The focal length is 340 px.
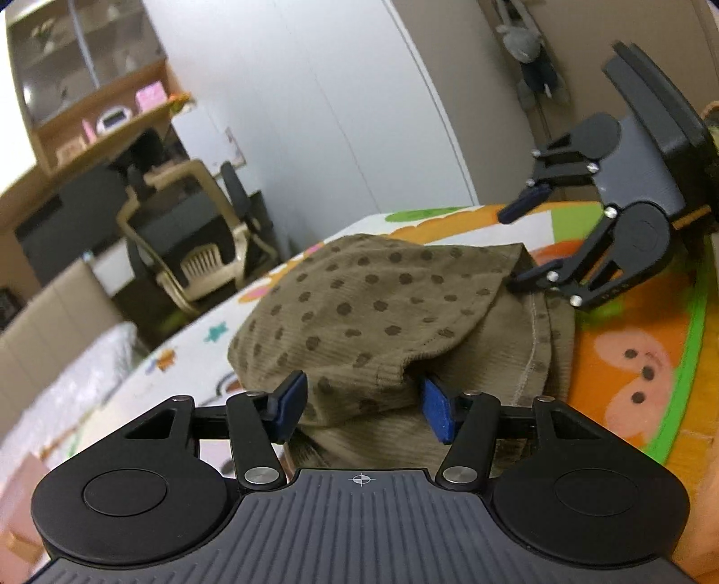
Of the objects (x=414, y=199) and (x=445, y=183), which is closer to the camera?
(x=445, y=183)

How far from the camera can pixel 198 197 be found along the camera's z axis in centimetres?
140.0

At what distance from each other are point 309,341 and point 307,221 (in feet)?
4.675

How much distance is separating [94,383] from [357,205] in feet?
3.472

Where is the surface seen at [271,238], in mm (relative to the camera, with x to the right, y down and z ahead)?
(-523, -340, 1878)

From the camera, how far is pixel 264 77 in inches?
42.25

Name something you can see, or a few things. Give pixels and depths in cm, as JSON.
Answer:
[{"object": "grey plush toy", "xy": [534, 59], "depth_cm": 79.1}, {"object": "cartoon-print bed sheet", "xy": [629, 359], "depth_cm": 16.4}]

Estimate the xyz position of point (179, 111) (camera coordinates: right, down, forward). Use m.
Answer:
(-1.077, -1.092, 1.542)

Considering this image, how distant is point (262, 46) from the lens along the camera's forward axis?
3.125 feet

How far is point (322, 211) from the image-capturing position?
1.412 metres

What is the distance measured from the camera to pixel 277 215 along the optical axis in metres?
1.714

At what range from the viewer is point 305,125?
111.3 centimetres

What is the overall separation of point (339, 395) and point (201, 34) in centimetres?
176.5

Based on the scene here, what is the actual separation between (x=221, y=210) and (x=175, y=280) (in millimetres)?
392

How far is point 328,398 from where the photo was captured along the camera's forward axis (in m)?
0.166

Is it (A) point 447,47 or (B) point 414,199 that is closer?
(A) point 447,47

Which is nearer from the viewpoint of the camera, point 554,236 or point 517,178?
point 554,236

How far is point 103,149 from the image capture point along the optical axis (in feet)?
4.589
